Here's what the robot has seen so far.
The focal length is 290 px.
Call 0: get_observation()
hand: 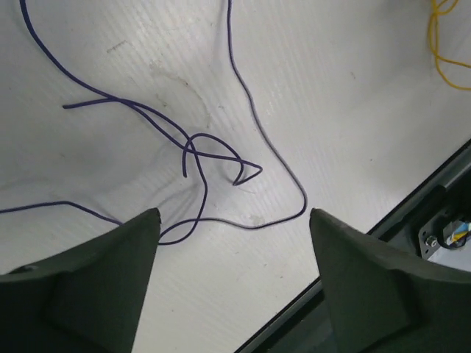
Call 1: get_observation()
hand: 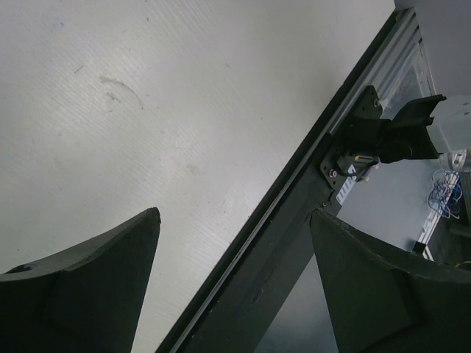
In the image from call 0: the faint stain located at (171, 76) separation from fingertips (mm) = 81
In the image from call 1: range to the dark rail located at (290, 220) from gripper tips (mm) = 323
